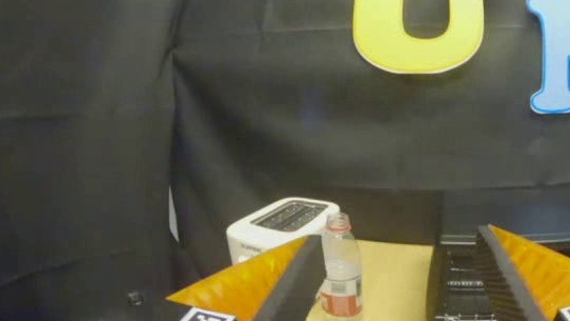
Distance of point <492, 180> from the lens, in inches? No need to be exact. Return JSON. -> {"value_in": 25}
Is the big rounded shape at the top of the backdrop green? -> No, it's yellow.
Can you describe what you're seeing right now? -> My gripper's orange and black fingers are in front of a wooden surface with a white appliance, a clear bottle and a black object on it, against a dark cloth backdrop with colourful cutouts.
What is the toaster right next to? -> A clear plastic bottle.
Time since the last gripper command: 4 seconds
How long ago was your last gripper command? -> My last gripper command was 4 seconds ago.
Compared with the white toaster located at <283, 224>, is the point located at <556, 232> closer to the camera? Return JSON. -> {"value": true}
